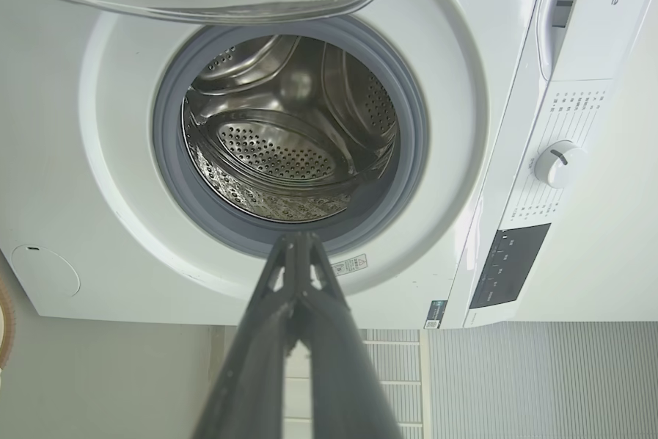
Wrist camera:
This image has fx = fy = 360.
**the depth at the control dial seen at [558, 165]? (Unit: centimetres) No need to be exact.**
44 cm.

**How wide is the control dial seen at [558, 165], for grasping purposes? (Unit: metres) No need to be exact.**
Looks like 0.06 m.

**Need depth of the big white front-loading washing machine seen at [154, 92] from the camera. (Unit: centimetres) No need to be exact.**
I'd estimate 42 cm.

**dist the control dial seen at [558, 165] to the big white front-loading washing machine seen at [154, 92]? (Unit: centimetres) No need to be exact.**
Close to 50 cm.

